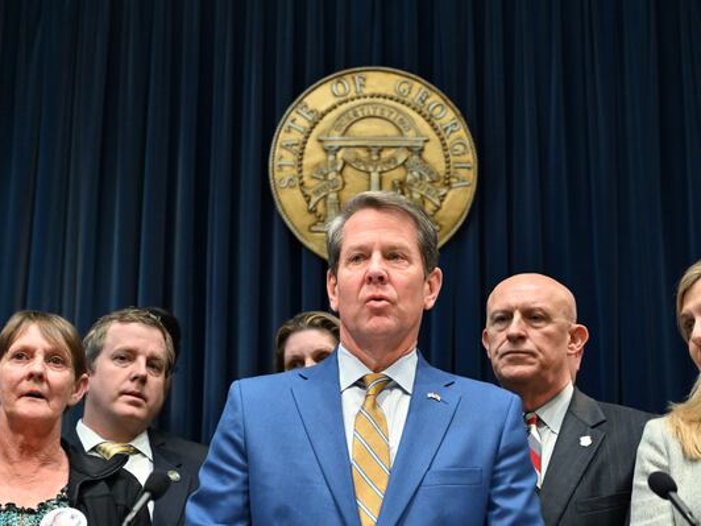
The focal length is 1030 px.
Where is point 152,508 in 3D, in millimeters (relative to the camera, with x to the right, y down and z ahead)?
(-607, 750, 3170)

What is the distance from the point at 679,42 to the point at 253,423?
3170mm

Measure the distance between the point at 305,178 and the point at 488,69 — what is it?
936 millimetres

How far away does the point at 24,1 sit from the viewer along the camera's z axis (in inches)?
185

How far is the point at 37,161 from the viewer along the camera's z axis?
455 centimetres

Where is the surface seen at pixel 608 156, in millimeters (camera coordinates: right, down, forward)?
(1100, -456, 4403)

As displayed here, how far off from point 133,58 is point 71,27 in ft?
1.10

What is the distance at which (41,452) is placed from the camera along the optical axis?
2.73m

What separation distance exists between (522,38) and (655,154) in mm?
765

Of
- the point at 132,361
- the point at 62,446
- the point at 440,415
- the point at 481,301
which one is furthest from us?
the point at 481,301

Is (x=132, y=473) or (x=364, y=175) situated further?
(x=364, y=175)

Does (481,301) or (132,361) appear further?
(481,301)

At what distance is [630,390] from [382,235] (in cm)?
228

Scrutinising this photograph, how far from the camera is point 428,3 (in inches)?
181

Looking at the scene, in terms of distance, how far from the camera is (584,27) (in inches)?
179

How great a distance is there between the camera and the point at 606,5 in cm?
457

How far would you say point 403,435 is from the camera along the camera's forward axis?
215cm

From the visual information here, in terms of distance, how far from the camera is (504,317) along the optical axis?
3.19m

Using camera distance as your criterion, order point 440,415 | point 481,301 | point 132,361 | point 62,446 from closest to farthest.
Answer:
point 440,415
point 62,446
point 132,361
point 481,301

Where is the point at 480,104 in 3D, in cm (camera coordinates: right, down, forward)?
(57, -69, 451)

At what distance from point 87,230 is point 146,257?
0.95 ft

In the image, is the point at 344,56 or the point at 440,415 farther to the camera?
the point at 344,56

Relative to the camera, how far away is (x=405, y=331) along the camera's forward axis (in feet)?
7.46
